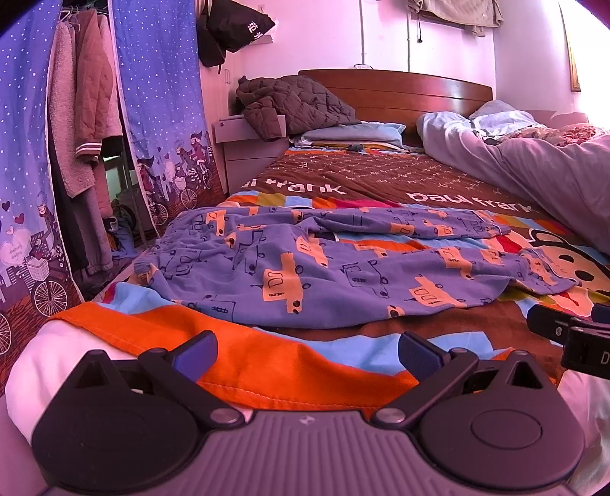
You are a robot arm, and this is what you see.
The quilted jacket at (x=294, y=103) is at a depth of 140 centimetres.
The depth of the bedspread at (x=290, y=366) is 16 centimetres.
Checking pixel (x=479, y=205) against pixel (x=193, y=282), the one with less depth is pixel (x=193, y=282).
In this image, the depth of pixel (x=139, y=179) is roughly 82 centimetres.
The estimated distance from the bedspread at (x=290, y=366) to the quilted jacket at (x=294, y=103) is 157 centimetres.
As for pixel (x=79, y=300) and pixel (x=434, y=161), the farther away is pixel (x=434, y=161).
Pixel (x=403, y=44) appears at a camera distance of 152 centimetres.
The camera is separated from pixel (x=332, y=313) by 25 centimetres.
